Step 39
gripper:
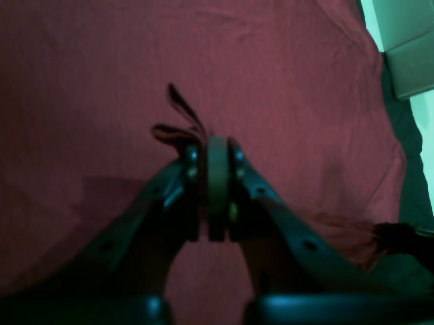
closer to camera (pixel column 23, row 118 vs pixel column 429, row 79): pixel column 23, row 118
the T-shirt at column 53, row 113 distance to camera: 19.9 centimetres
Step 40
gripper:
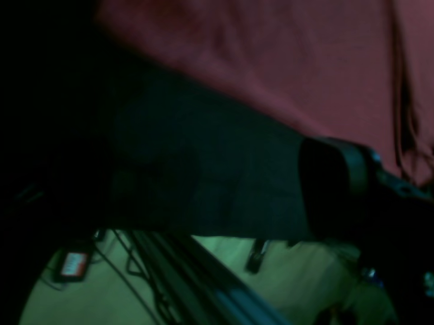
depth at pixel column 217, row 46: 15.7 centimetres
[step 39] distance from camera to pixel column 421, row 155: 55.7 centimetres
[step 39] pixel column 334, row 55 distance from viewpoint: 43.9 centimetres
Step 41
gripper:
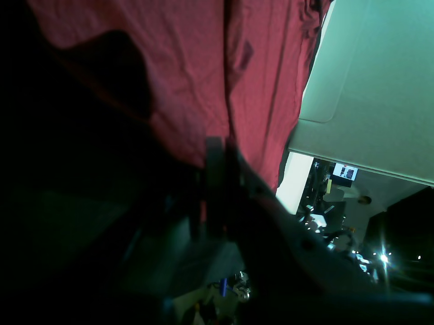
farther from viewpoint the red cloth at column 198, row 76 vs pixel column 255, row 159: pixel column 255, row 159
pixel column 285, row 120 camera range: 64.4 centimetres
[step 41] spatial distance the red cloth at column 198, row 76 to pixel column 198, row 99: 2.3 centimetres
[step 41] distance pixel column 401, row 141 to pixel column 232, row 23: 63.7 centimetres
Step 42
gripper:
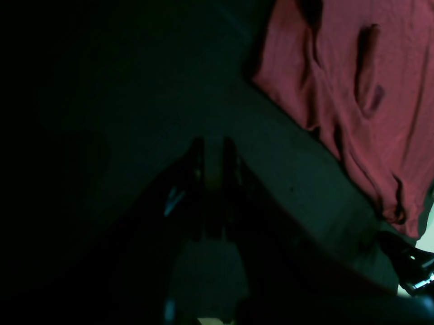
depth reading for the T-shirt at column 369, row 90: 32.9 centimetres
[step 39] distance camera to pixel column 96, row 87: 22.1 centimetres
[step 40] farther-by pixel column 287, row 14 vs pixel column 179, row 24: 4.7 centimetres
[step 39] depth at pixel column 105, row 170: 21.1 centimetres
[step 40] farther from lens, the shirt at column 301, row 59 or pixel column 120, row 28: the shirt at column 301, row 59
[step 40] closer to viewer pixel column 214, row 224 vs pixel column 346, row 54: pixel column 214, row 224
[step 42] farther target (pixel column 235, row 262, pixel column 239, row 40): pixel column 235, row 262
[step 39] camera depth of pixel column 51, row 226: 18.4 centimetres
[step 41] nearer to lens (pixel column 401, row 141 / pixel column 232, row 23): pixel column 232, row 23
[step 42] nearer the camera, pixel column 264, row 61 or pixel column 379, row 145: pixel column 264, row 61
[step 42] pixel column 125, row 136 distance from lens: 16.5 centimetres
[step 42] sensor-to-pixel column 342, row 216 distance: 37.6 centimetres
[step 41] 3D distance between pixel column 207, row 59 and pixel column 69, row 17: 15.1 centimetres
